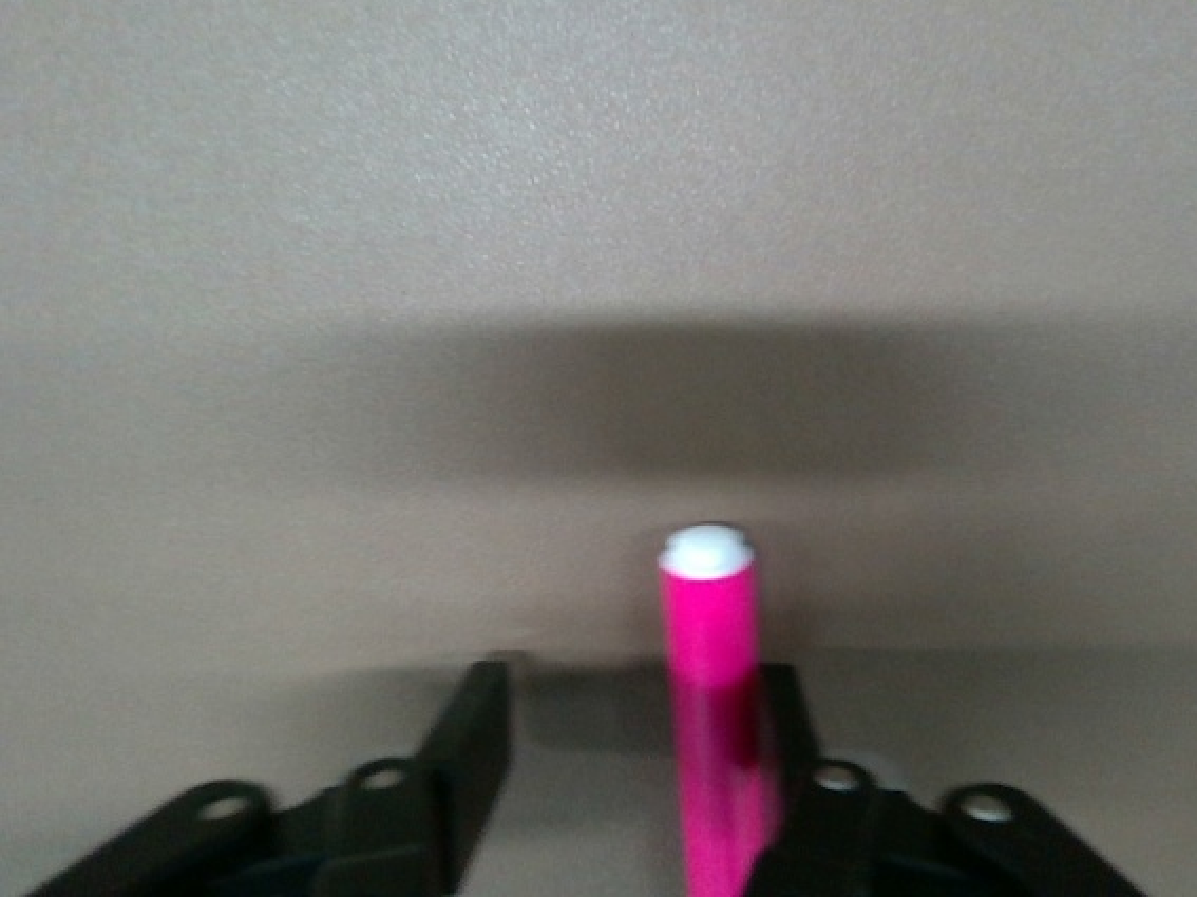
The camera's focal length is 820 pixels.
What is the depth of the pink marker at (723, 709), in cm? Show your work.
Real size ≈ 1.5 cm
Edges: (674, 714), (758, 707)
Size in pixels = √((758 - 674)² + (714 - 707)²) = 84 px
Distance = focal length × real size / size in pixels = 820 × 1.5 / 84 = 14.6 cm
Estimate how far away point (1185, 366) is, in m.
0.150
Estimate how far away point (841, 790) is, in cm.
11.2
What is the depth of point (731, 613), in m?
0.139
